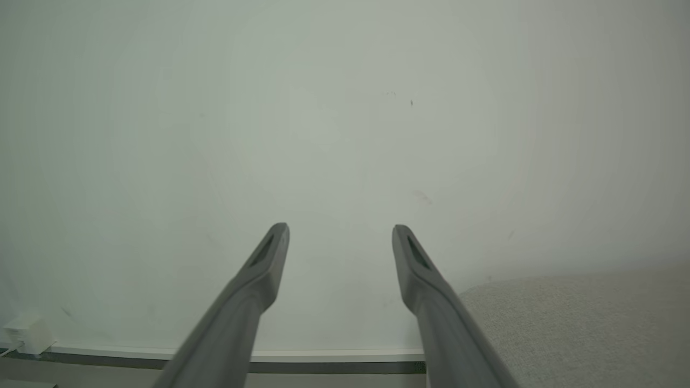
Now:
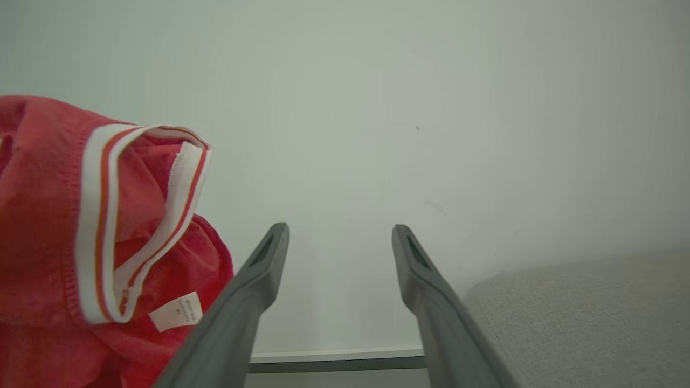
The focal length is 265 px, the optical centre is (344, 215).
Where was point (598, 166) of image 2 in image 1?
[606, 168]
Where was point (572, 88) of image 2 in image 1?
[592, 75]
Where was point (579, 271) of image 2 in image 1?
[586, 289]
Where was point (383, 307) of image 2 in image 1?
[354, 308]
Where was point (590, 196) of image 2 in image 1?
[592, 201]
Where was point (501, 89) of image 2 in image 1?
[514, 66]
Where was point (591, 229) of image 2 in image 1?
[587, 237]
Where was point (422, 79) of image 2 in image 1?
[423, 42]
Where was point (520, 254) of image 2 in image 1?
[510, 259]
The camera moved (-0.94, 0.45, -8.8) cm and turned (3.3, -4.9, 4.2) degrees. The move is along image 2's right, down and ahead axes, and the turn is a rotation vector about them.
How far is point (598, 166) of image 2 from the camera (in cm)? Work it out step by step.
Same point in image 1: (606, 168)
Lens distortion: too large to triangulate
Depth by eye: about 48.1 cm
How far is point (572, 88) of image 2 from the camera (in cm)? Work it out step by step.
Same point in image 1: (592, 75)
Lens distortion: too large to triangulate
Depth by eye: about 44.8 cm
